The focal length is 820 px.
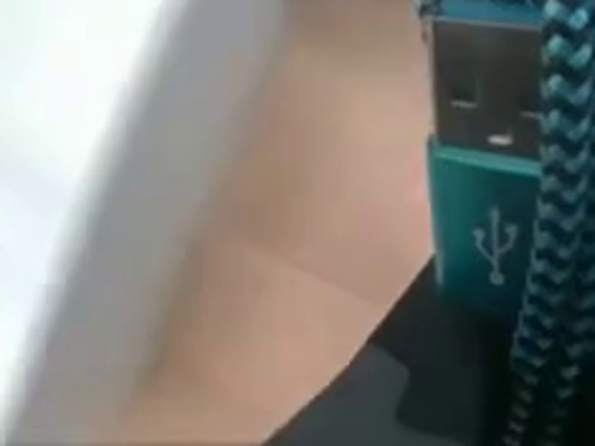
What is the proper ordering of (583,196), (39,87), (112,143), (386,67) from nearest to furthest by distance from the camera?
(583,196)
(112,143)
(386,67)
(39,87)

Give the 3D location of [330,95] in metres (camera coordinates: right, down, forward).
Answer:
(0.012, -0.043, 0.275)

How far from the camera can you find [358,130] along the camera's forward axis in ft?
0.891

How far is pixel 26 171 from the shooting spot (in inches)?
12.04

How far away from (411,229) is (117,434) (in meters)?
0.122

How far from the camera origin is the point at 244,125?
28.3 centimetres

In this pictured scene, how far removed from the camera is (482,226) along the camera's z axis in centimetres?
7.5

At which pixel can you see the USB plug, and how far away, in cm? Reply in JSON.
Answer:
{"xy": [487, 171], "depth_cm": 7.3}

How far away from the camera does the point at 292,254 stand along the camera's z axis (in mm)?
278

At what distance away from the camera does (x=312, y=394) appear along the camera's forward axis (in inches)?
10.82

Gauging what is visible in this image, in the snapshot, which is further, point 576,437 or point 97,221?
point 97,221

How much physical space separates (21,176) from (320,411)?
0.264 meters

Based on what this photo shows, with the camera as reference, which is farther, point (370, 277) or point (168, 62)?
point (370, 277)

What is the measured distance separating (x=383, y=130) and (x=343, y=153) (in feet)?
0.051

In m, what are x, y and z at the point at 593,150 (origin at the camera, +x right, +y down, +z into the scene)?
(0.024, -0.006, 0.064)

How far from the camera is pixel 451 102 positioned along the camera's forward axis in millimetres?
74

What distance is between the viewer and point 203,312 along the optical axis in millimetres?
287

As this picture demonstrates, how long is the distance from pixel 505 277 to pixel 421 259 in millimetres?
190

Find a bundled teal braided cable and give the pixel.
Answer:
[560, 57]
